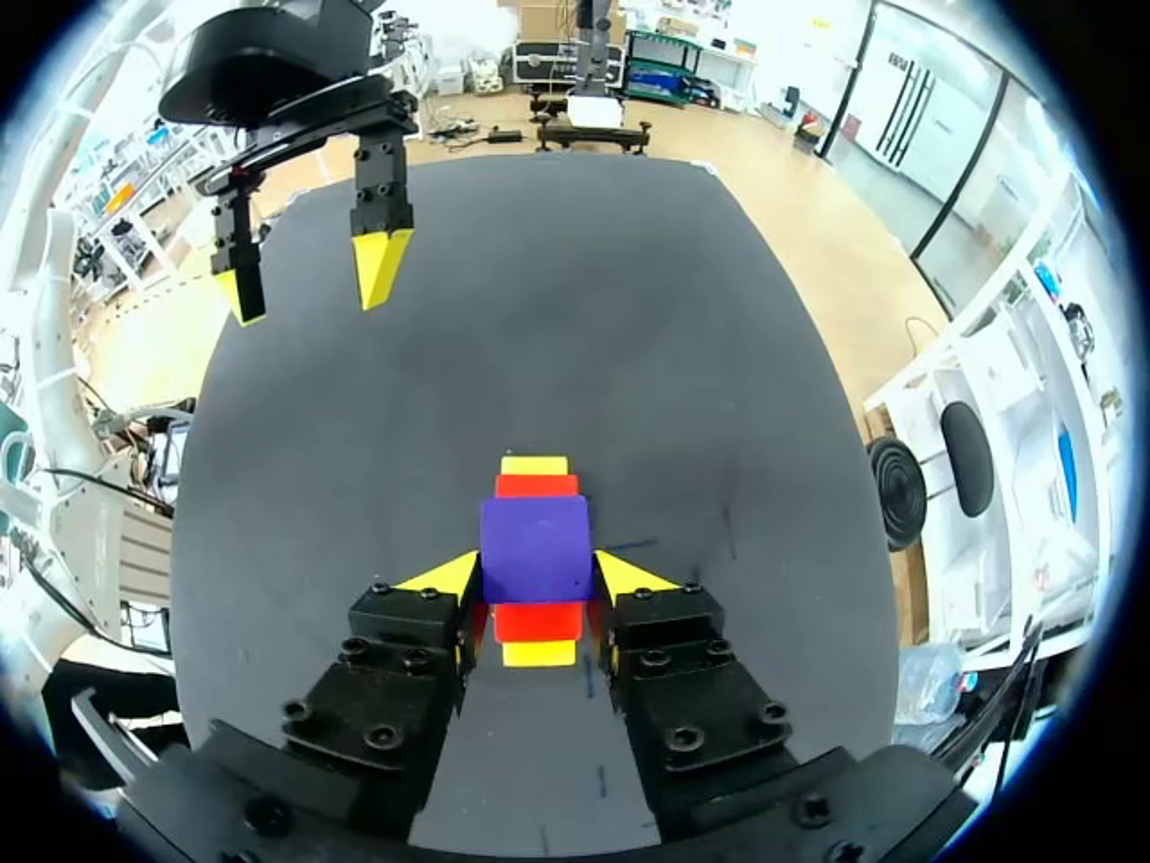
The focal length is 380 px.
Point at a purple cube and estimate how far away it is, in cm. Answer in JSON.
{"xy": [532, 538], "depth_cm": 10.4}
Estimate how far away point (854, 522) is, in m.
0.245
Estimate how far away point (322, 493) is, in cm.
24.8
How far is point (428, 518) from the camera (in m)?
0.245
